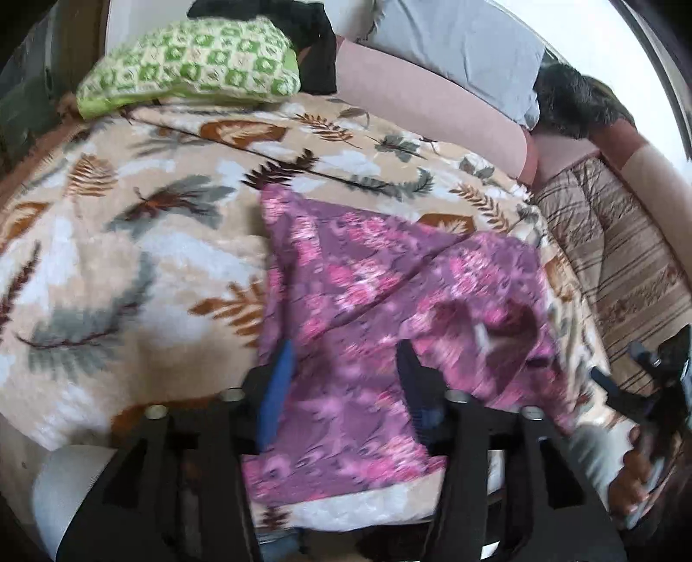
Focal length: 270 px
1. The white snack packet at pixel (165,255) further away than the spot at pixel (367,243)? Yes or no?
I don't see any white snack packet in this image.
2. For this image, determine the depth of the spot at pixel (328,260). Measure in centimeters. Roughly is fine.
Approximately 25 centimeters
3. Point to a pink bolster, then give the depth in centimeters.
(432,100), 54 centimeters
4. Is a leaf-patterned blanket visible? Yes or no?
Yes
